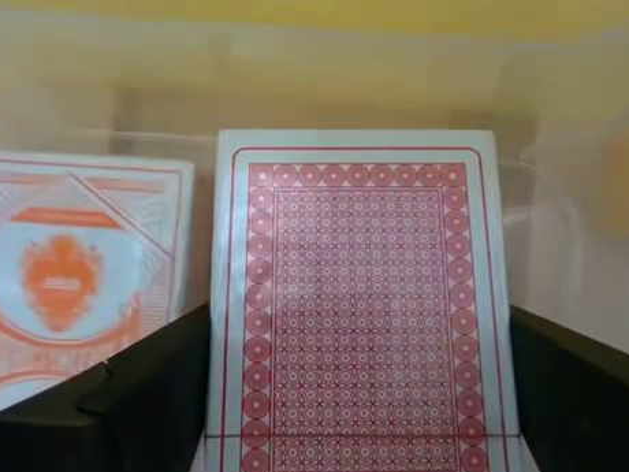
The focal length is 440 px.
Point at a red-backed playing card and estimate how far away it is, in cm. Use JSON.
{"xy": [361, 308], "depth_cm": 9.7}
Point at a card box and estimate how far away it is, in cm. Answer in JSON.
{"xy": [64, 294], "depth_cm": 11.7}
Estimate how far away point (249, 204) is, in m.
0.10
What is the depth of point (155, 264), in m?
0.12
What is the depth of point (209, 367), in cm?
9.2
